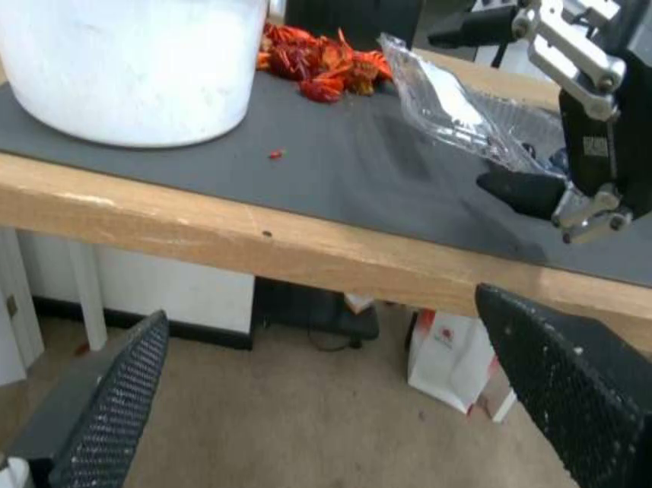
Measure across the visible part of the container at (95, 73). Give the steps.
Real size: about 17.5 cm
Edges: (6, 73), (253, 73)
Apparent size = 253 - 6 = 247 px
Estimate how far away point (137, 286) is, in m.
1.111
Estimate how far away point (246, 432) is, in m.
1.013
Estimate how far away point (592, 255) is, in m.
0.278
